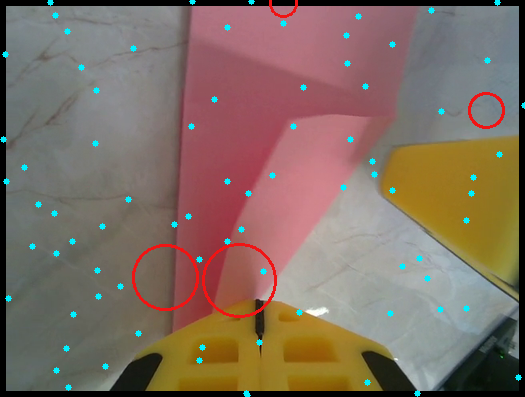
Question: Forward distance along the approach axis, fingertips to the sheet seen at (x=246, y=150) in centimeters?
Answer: 2.6 centimetres

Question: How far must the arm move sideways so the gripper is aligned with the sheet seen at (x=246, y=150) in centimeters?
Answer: 0.4 centimetres left

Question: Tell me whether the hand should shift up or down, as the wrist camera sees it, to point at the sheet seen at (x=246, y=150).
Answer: Up

